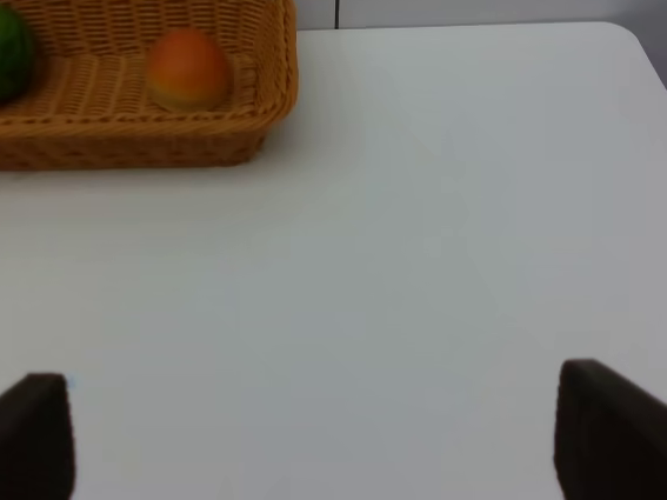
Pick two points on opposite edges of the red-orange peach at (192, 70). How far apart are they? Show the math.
True span ≈ 6.6 cm
Opposite edges: (146, 70), (231, 70)
Apparent span = 231 − 146 = 85 px
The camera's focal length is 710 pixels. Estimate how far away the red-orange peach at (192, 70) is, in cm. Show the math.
Depth = focal length × true span / apparent span = 710 × 6.6 / 85 = 55.1 cm
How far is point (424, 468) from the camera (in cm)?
37.4
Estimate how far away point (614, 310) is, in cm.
44.0
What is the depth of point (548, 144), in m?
0.550
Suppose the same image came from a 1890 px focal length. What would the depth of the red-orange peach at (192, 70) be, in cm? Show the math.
Depth = focal length × true span / apparent span = 1890 × 6.6 / 85 = 146.8 cm
